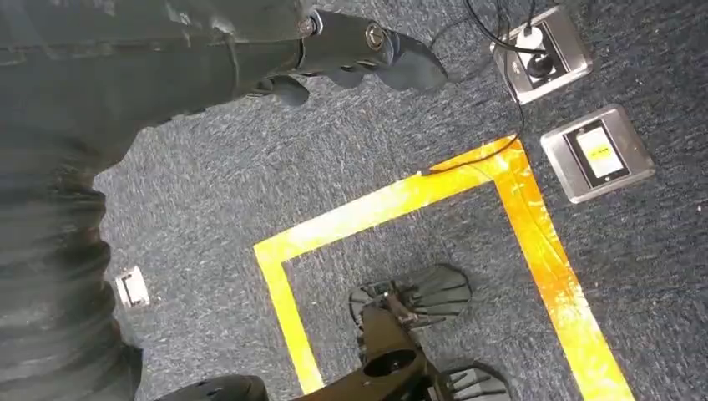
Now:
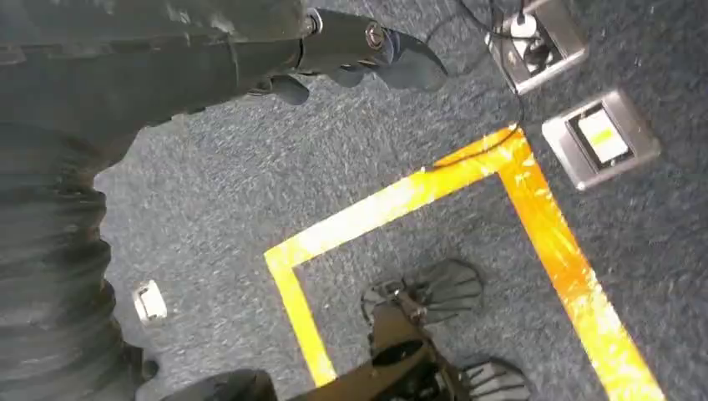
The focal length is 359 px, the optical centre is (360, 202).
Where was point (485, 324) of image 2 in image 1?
[471, 329]
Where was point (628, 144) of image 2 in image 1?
[623, 161]
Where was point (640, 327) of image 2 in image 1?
[622, 341]
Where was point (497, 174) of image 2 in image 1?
[493, 182]
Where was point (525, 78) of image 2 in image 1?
[527, 89]
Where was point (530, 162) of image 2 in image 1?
[526, 173]
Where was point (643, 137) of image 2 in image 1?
[638, 156]
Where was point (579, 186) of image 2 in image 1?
[573, 200]
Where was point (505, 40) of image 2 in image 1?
[510, 50]
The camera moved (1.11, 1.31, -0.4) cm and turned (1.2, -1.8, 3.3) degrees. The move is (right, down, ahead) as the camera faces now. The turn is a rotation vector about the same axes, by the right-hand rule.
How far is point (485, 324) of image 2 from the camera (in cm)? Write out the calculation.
Same point in image 1: (471, 329)
Lens distortion: small
Without the rotation = (471, 329) rotated by (-1.2, 1.8, -3.3) degrees = (492, 332)
Parallax in y = 332 - 324 = 8 px, too small to triangulate
Depth ~ 61.5 cm
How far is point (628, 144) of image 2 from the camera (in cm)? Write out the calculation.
Same point in image 1: (623, 161)
Lens distortion: small
Without the rotation = (623, 161) rotated by (-1.2, 1.8, -3.3) degrees = (637, 152)
Parallax in x = 637 - 628 = 9 px, too small to triangulate
Depth ~ 52.3 cm
